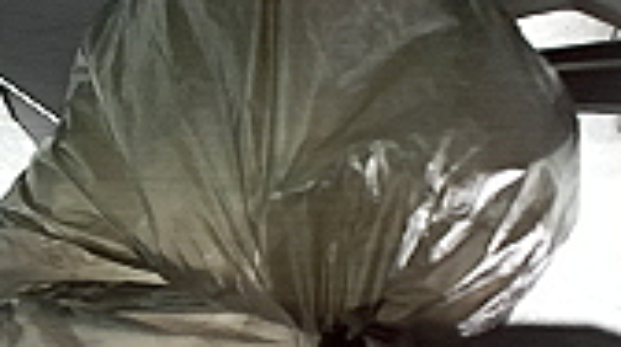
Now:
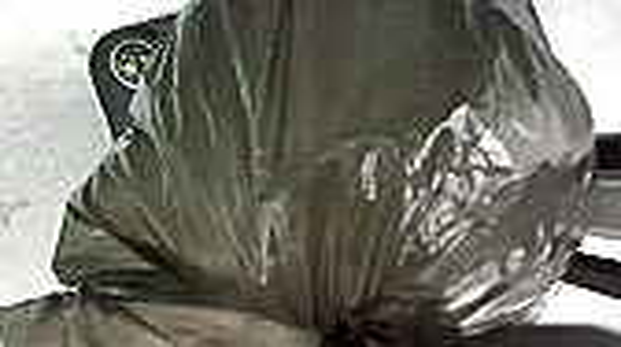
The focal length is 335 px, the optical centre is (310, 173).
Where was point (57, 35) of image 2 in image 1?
out of view
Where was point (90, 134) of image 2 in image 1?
out of view
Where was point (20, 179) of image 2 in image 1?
out of view
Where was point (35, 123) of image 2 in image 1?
out of view
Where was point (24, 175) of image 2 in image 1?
out of view
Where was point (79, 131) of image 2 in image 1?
out of view
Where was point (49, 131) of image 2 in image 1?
out of view
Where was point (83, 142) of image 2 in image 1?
out of view
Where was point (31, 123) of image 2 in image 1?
out of view
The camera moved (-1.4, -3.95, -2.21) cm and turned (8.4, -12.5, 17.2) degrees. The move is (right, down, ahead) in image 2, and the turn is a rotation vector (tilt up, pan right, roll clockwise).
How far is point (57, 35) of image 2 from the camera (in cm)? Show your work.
Match in image 1: out of view, so can't triangulate
Depth by eye ≈ 65.4 cm
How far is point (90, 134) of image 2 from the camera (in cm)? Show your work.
Match in image 1: out of view, so can't triangulate
Depth by eye ≈ 65.4 cm
